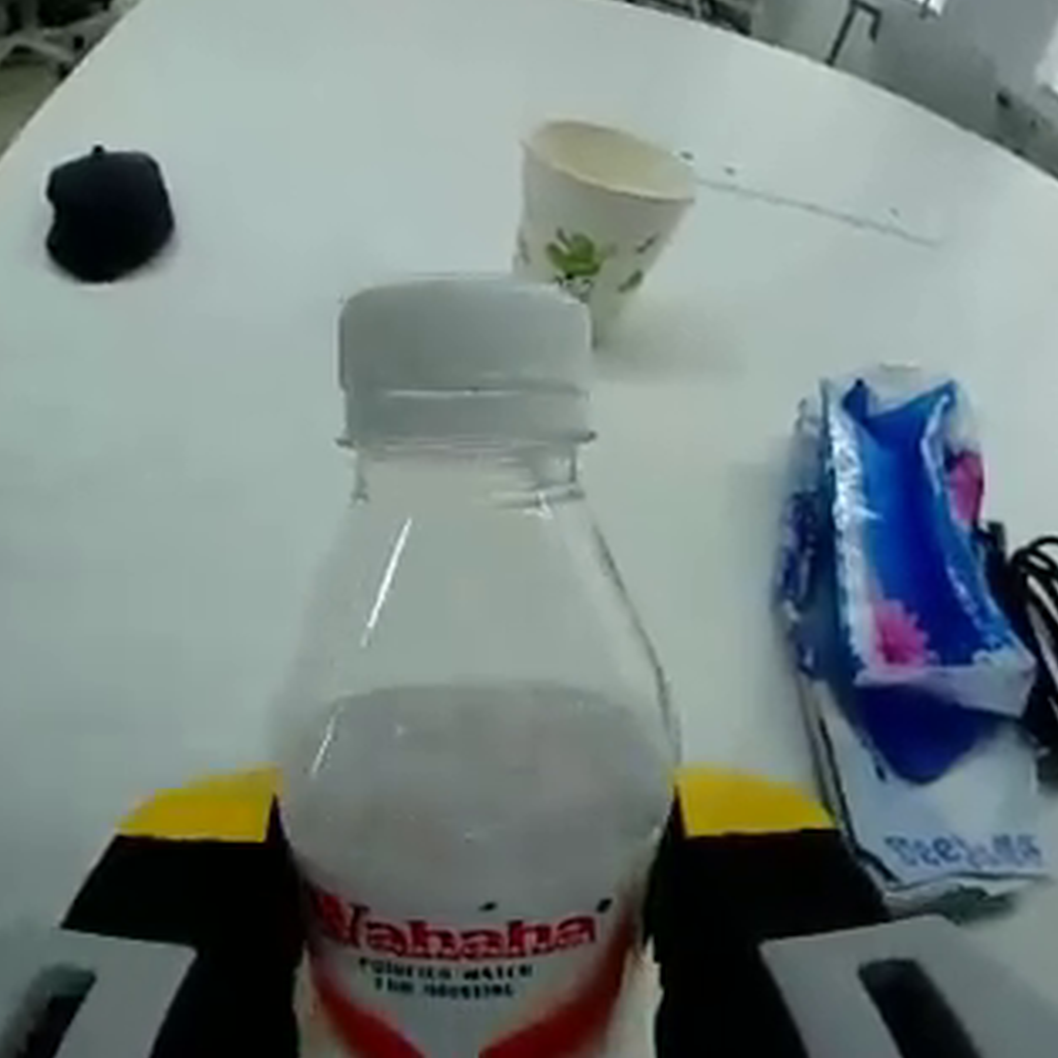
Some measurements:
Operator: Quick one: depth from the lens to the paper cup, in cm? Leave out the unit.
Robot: 26.1
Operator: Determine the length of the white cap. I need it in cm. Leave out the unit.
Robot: 2.8
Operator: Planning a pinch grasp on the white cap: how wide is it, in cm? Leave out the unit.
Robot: 1.8
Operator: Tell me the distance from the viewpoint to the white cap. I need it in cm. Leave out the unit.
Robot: 7.8
